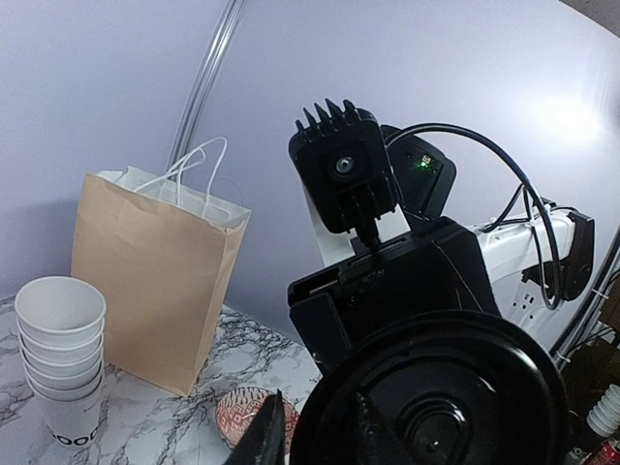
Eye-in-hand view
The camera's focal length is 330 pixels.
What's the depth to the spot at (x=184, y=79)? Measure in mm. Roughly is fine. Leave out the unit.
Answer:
648
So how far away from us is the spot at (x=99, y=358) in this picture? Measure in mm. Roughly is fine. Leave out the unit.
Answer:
250
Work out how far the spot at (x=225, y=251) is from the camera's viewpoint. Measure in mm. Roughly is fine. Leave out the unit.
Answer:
355
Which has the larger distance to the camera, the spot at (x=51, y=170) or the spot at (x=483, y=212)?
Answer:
spot at (x=483, y=212)
